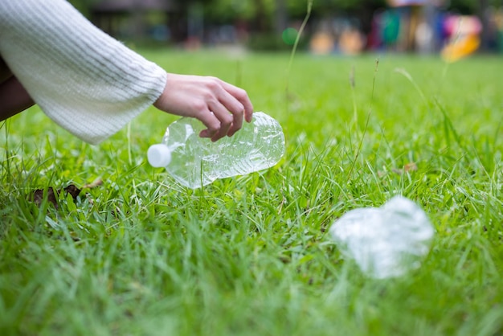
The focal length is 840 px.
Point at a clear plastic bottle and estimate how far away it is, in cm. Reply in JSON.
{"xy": [219, 153], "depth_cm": 128.7}
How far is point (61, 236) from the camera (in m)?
1.036
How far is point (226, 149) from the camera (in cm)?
129.5
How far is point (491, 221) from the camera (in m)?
1.049
